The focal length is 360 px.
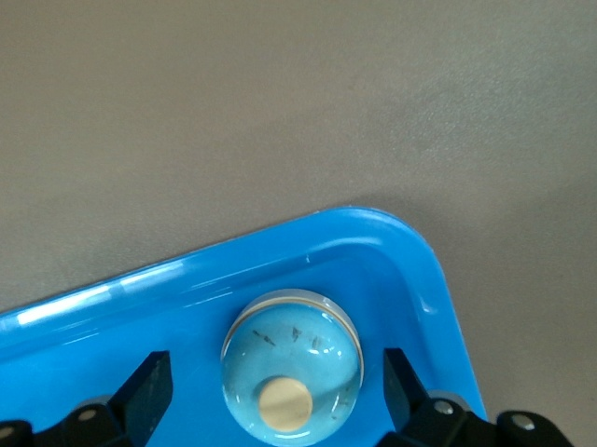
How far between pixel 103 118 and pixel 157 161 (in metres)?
0.03

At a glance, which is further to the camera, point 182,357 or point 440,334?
point 182,357

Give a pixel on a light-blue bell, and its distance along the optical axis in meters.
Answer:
(291, 368), 0.137 meters

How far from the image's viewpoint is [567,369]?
17.0cm

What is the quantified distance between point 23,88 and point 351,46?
16.2cm

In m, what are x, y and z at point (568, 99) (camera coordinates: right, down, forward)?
(0.121, -0.057, 0.162)

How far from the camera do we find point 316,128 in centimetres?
17.0

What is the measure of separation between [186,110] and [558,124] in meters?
0.17

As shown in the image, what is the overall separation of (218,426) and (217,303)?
0.07 m

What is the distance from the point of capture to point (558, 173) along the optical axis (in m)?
0.16

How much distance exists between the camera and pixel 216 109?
17.2 cm

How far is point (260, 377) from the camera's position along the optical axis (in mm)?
137

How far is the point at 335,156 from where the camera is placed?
0.559 ft

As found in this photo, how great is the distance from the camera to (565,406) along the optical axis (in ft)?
0.56

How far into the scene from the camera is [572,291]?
0.550 feet

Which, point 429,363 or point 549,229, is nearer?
point 429,363

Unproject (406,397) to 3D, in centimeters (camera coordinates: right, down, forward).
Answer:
(3.4, 5.6, 11.6)
